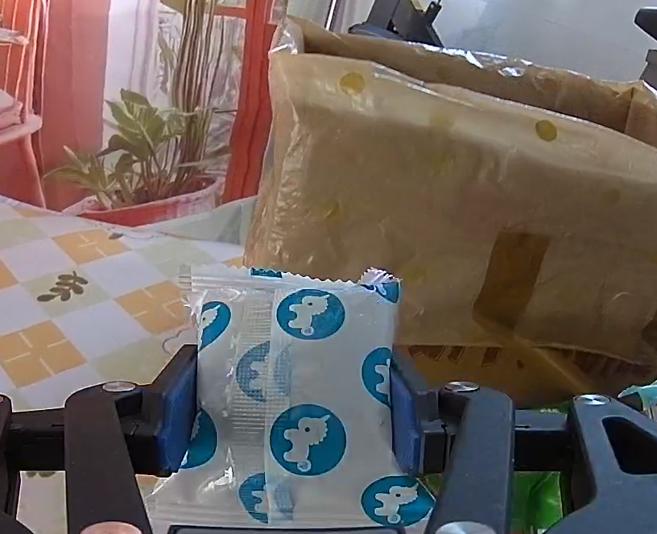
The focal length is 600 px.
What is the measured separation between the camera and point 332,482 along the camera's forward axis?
0.120 metres

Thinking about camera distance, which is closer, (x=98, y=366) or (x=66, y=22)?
(x=98, y=366)

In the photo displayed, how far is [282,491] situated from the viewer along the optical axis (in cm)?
12.0

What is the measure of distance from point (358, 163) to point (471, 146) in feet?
0.166

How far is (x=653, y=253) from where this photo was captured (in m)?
0.286

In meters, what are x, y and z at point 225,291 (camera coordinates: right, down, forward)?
(-0.023, 0.005, 0.132)

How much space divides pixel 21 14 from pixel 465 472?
2.827ft

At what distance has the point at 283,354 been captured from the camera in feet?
0.424

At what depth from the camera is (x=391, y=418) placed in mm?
124

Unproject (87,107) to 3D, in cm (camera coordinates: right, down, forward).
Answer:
(-38.3, -25.0, 88.2)

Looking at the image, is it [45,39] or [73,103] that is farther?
[73,103]

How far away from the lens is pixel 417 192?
269 mm

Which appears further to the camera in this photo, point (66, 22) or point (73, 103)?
point (73, 103)

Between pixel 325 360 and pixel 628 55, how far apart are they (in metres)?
1.298

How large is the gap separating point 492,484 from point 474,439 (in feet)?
0.046

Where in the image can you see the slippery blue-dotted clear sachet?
(296, 403)

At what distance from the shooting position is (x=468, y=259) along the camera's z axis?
0.287m

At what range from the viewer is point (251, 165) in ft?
3.988
